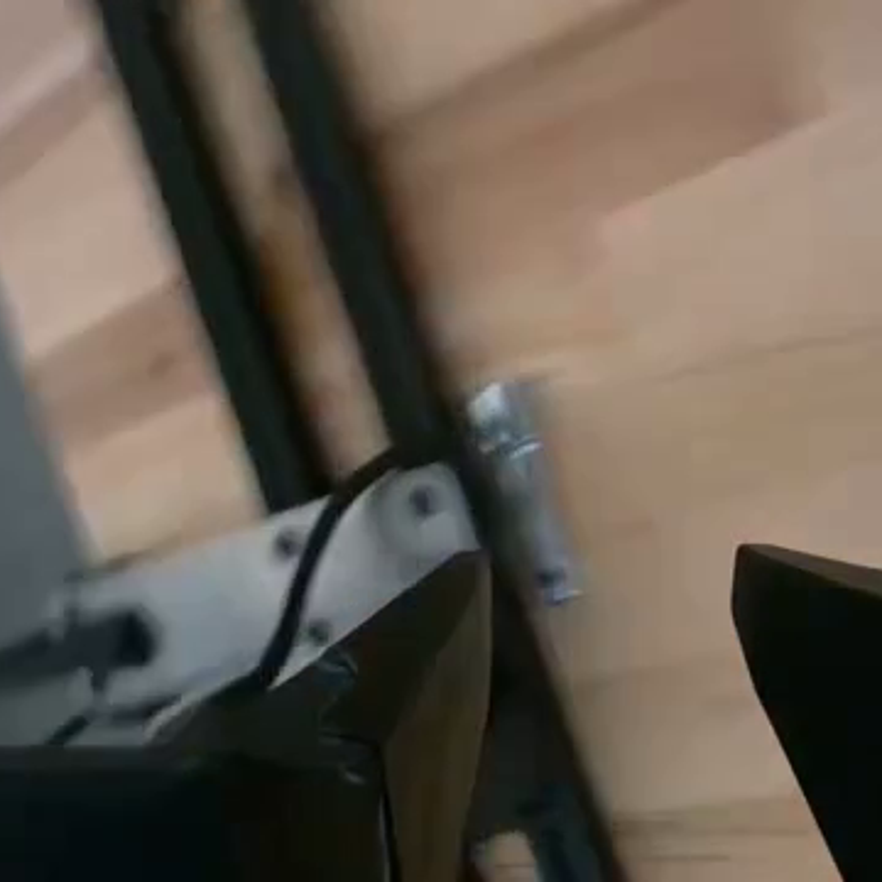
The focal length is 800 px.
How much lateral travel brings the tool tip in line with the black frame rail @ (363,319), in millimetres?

64 millimetres to the left

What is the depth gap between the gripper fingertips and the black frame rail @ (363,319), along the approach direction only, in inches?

around 5.5 inches

